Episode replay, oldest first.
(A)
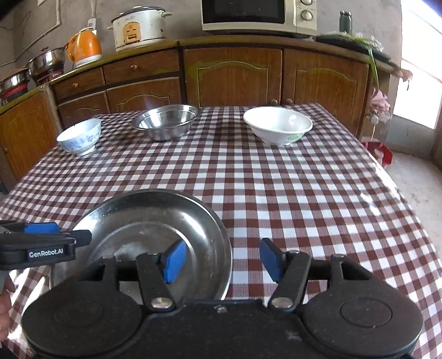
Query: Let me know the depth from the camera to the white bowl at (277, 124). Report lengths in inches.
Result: 18.0
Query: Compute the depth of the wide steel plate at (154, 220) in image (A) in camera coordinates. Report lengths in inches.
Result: 8.7
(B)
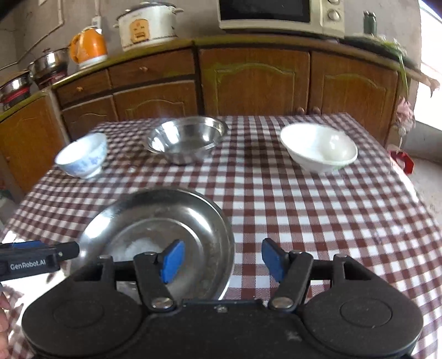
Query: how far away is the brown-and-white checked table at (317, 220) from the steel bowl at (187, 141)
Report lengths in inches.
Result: 12.5
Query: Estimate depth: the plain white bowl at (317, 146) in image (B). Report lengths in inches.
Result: 15.0
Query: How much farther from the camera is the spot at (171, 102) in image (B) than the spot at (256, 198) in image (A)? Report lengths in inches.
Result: 16.7
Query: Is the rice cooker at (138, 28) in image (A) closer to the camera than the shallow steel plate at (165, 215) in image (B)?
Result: nope
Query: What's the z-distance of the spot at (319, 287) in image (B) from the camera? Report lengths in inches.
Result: 7.3
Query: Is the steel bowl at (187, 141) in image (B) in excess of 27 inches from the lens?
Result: nope
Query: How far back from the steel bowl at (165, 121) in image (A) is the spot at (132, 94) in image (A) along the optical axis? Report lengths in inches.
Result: 10.2
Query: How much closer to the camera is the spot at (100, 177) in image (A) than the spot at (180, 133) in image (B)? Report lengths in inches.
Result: 3.4
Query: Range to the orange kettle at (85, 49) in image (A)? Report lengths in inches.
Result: 27.1
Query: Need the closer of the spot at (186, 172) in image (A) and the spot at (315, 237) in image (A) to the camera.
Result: spot at (315, 237) in image (A)
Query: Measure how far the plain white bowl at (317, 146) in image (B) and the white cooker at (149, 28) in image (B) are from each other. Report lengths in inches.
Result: 31.3
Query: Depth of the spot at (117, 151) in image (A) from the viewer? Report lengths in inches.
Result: 16.7
